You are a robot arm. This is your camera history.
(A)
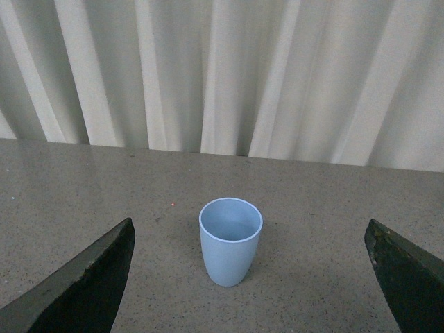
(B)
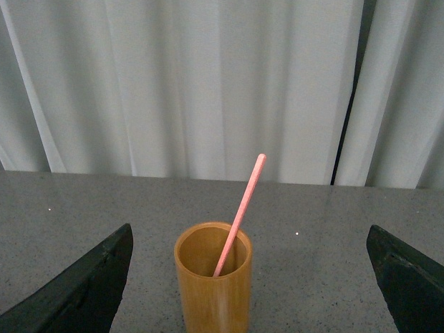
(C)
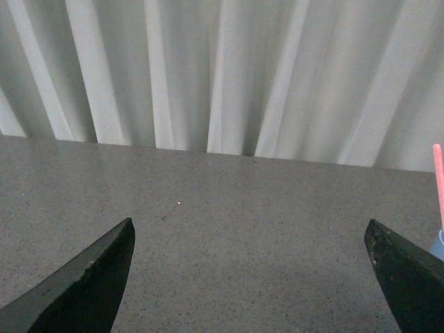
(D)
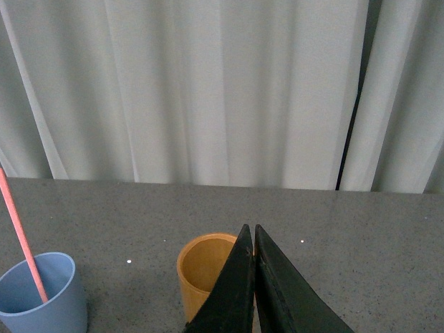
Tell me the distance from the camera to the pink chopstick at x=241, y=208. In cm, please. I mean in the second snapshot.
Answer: 30.7
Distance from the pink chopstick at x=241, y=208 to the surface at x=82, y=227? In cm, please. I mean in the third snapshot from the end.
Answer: 35.3
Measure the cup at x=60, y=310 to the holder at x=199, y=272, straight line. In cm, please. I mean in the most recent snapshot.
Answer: 14.6
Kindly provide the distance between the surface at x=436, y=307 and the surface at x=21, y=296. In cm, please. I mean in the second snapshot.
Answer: 48.6
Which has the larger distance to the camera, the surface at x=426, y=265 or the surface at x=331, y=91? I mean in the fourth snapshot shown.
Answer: surface at x=331, y=91
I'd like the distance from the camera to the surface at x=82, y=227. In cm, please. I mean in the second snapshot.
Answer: 51.7
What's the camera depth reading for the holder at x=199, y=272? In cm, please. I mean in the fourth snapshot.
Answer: 32.4
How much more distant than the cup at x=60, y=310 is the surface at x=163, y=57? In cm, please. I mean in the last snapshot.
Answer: 24.5
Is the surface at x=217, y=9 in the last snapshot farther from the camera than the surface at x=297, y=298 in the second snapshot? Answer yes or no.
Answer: yes
